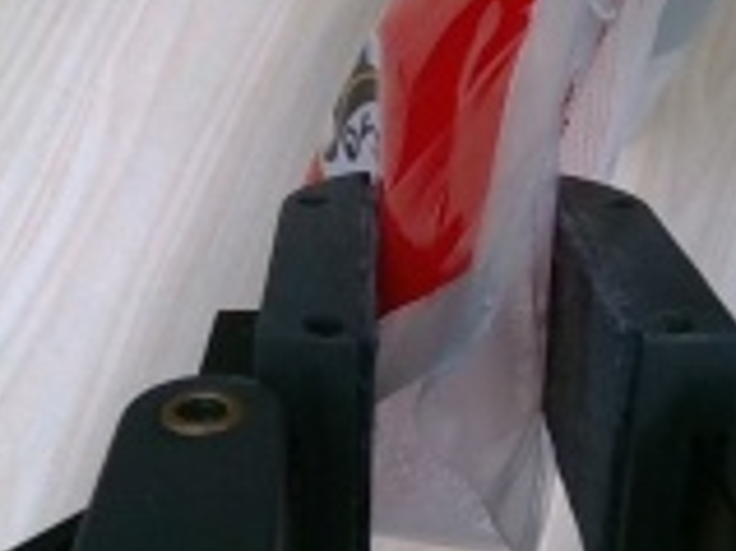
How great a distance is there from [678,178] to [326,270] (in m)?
0.28

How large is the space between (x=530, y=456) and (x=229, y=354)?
0.04m

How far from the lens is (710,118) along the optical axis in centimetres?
35.7

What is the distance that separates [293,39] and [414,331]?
28.3 cm

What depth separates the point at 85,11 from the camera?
37.1 cm

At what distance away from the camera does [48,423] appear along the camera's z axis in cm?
32.1

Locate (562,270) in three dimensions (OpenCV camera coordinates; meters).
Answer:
(0.020, -0.001, 0.102)

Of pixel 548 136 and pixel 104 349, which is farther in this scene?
pixel 104 349

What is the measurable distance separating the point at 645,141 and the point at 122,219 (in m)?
0.18

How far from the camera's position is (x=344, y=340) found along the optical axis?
0.273ft

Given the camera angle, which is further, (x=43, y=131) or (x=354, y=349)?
(x=43, y=131)

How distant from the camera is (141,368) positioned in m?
0.33

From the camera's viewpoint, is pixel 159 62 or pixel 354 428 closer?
pixel 354 428

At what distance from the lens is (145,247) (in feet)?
1.12

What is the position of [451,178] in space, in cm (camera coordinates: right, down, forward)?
(0.9, -1.0, 10.4)

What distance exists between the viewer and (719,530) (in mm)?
81

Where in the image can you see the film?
(483, 145)

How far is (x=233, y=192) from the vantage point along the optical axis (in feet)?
1.14
